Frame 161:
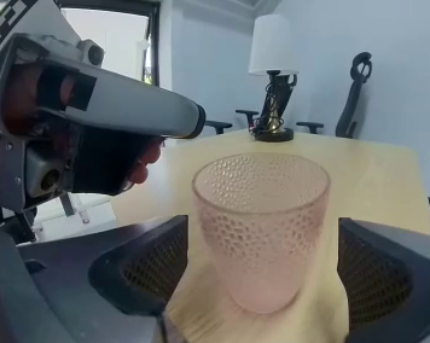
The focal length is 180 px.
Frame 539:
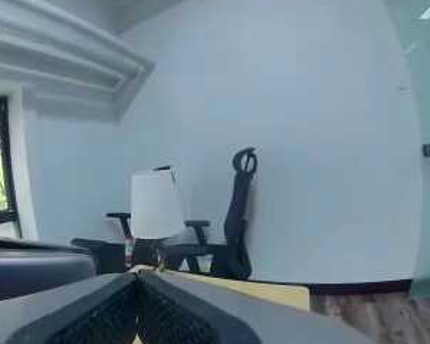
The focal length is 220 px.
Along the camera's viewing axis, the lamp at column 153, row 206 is 54.7 cm out.
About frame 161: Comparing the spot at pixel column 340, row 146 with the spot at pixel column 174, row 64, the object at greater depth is the spot at pixel column 174, row 64.
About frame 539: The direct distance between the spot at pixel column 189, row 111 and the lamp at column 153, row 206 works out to 128.1 cm.
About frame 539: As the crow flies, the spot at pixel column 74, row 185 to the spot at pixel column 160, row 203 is 122.8 cm.
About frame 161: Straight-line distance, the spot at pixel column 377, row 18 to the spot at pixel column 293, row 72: 122.6 cm.
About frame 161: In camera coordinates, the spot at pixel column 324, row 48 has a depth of 110.5 cm.
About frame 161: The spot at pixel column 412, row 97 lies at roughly 73.4 cm from the camera.
